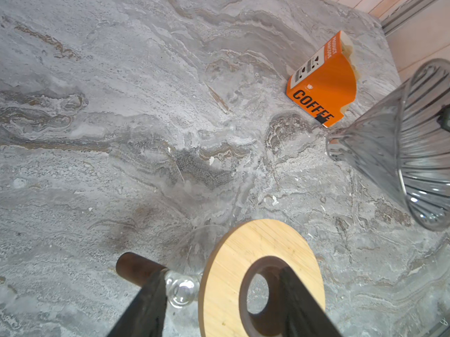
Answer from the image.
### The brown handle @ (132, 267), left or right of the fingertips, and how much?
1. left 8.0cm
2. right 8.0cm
1

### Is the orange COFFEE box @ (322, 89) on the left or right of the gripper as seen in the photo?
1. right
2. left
1

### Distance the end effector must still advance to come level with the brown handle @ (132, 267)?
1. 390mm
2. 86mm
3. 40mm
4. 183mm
2

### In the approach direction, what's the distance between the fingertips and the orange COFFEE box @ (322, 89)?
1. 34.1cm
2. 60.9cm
1

